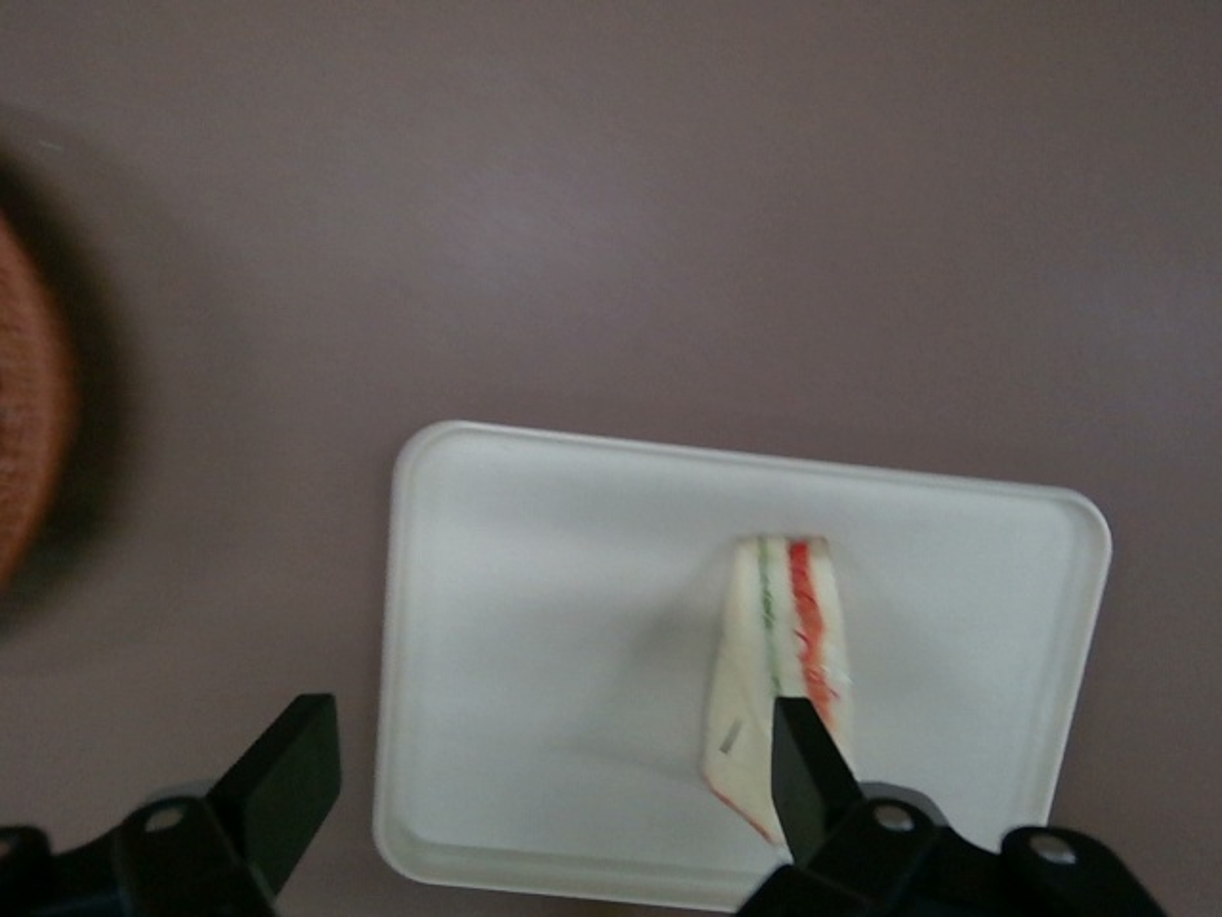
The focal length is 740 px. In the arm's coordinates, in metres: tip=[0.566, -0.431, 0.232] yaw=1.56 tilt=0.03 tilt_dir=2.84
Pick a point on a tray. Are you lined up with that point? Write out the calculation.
Tray: at (537, 574)
Where the gripper would land: (587, 506)
Offset right in the picture: about -0.028 m
Offset up in the picture: about -0.036 m
Picture right, in the arm's axes = (cos(yaw), sin(yaw)) = (cos(1.56), sin(1.56)) = (0.011, 1.000)
Picture up, in the arm's axes = (-sin(yaw), cos(yaw)) = (-1.000, 0.011)
Move = offset right * picture right + offset up * picture up = -0.028 * (0.011, 1.000) + (-0.036) * (-1.000, 0.011) = (0.036, -0.028) m
Goal = tip + move = (0.566, -0.431) + (0.036, -0.028) = (0.602, -0.459) m
Distance to move = sqrt(0.036^2 + (-0.028)^2) = 0.046 m
Lined up (within 0.02 m)? 0.046 >= 0.02, so no
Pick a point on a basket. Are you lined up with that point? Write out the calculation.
Basket: at (29, 440)
Where the gripper would land: (587, 506)
Offset right in the picture: about -0.248 m
Offset up in the picture: about 0.043 m
Picture right, in the arm's axes = (cos(yaw), sin(yaw)) = (cos(1.56), sin(1.56)) = (0.011, 1.000)
Picture up, in the arm's axes = (-sin(yaw), cos(yaw)) = (-1.000, 0.011)
Move = offset right * picture right + offset up * picture up = -0.248 * (0.011, 1.000) + 0.043 * (-1.000, 0.011) = (-0.046, -0.248) m
Goal = tip + move = (0.566, -0.431) + (-0.046, -0.248) = (0.520, -0.679) m
Distance to move = sqrt((-0.046)^2 + (-0.248)^2) = 0.252 m
Lined up (within 0.02 m)? 0.252 >= 0.02, so no
